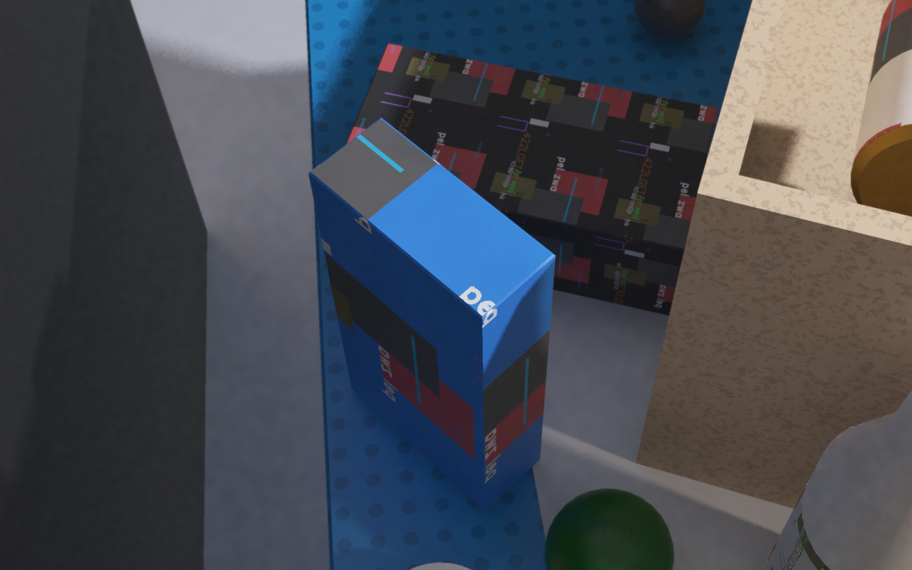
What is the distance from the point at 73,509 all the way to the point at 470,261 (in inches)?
19.30

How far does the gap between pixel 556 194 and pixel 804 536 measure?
0.716 ft

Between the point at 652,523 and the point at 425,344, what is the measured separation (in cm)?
12.8

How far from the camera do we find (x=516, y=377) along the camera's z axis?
1.704ft

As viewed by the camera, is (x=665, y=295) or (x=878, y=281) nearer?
(x=878, y=281)

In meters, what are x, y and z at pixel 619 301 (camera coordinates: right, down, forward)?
(0.085, 0.009, 0.662)

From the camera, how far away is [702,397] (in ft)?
1.785

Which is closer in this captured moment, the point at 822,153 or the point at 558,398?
the point at 558,398

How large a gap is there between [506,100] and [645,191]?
9.0cm

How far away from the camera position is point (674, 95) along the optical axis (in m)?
0.741

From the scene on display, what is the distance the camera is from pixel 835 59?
747 millimetres

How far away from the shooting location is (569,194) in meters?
0.627

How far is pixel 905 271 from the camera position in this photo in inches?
16.94

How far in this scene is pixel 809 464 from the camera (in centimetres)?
56.3

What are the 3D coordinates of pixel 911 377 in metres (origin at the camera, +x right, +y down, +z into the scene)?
(0.171, 0.035, 0.481)

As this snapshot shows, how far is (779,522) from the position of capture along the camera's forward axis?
0.600 metres

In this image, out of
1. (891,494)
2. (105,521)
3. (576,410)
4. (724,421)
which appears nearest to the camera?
(891,494)
